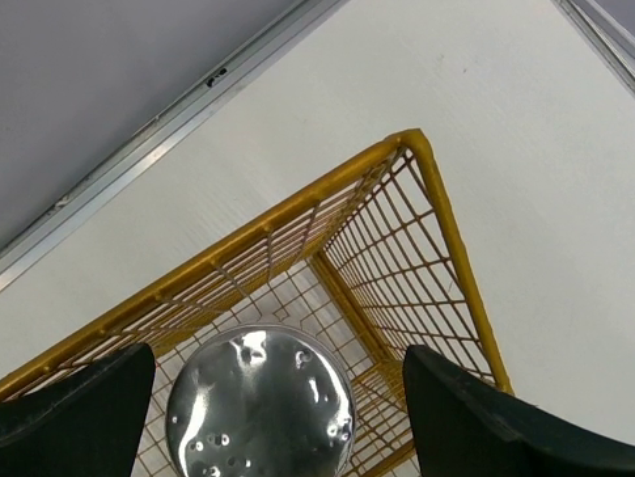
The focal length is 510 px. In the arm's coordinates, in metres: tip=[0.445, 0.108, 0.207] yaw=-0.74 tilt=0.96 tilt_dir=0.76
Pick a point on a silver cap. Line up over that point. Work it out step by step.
Silver cap: pixel (259, 416)
Going straight down, the gripper lands at: (277, 354)
Error right in the picture ≈ -0.005 m
Error up in the picture ≈ -0.018 m
Picture right, in the arm's axes = (cos(yaw), sin(yaw)) = (cos(-0.74), sin(-0.74)) = (0.738, -0.674)
Picture up, in the arm's axes = (-sin(yaw), cos(yaw)) = (0.674, 0.738)
Move = error right × picture right + error up × picture up = -0.005 × (0.738, -0.674) + (-0.018) × (0.674, 0.738) = (-0.016, -0.010) m
New position = tip + move = (0.445, 0.108) + (-0.016, -0.010) = (0.429, 0.098) m
Distance to move = √((-0.016)² + (-0.010)²) = 0.019 m
Lined up to begin with (within 0.02 m)? 0.019 < 0.02, so yes
